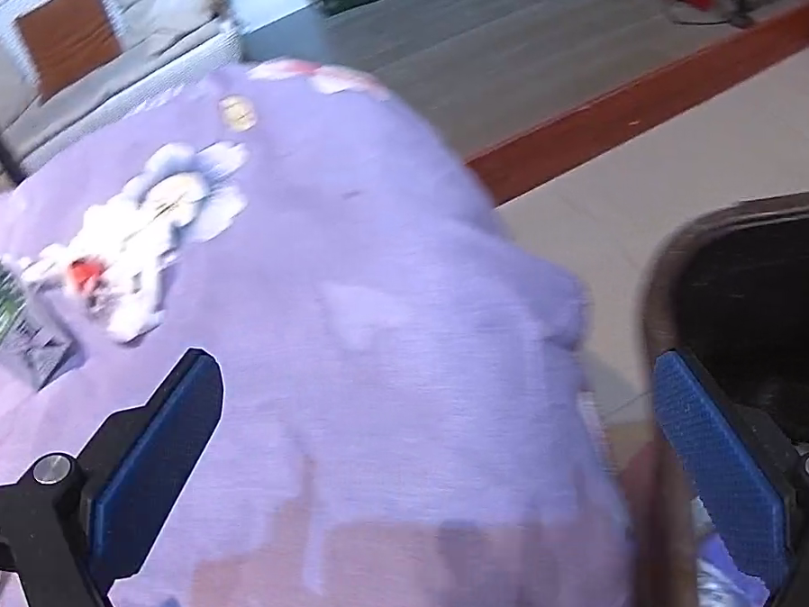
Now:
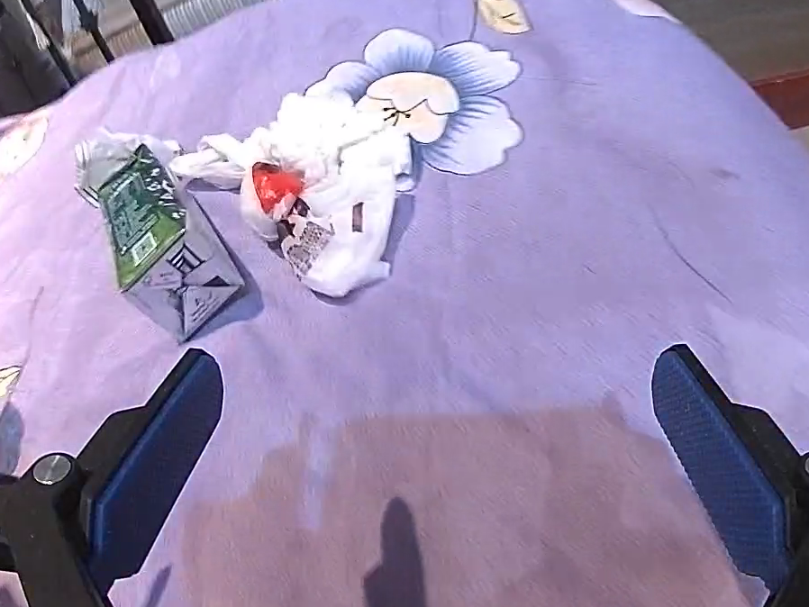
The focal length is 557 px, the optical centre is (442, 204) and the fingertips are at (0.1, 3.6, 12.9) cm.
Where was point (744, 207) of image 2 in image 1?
[363, 212]
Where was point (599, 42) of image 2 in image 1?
[300, 121]
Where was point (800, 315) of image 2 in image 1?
[382, 273]
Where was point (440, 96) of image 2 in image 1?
[194, 188]
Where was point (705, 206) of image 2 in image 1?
[339, 218]
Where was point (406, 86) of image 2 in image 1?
[172, 185]
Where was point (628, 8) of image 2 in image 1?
[324, 89]
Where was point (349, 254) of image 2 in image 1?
[132, 309]
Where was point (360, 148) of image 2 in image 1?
[138, 236]
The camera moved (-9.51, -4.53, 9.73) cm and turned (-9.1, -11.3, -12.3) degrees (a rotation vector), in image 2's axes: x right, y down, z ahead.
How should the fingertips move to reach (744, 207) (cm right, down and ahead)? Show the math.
Same point in image 1: (363, 212)
Lens distortion: too large to triangulate
Estimated depth ≈ 19.2 cm
Right of the camera ≈ 11.6 cm
Down from the camera ≈ 0.1 cm
From the fingertips = (right, down, depth) − fingertips = (11.6, 0.1, 19.2) − (0.1, 3.6, 12.9) = (11.5, -3.5, 6.3) cm
If I closed now, would that point be between the fingertips? no
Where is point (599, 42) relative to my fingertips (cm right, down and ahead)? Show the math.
Same point in image 1: (300, 121)
Lens distortion: too large to triangulate
Estimated depth ≈ 29.9 cm
Right of the camera ≈ 8.9 cm
Down from the camera ≈ -9.2 cm
From the fingertips = (right, down, depth) − fingertips = (8.9, -9.2, 29.9) − (0.1, 3.6, 12.9) = (8.8, -12.8, 17.0) cm
If I closed now, would that point be between the fingertips? no
